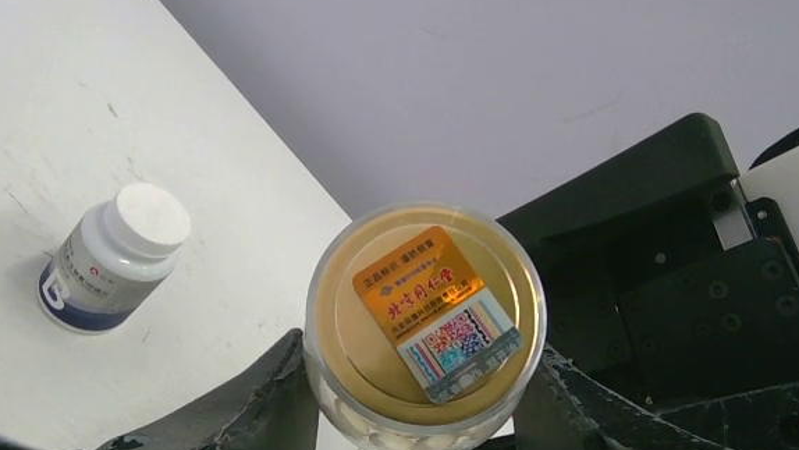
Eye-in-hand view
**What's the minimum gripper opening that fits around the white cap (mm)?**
38

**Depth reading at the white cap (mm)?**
273

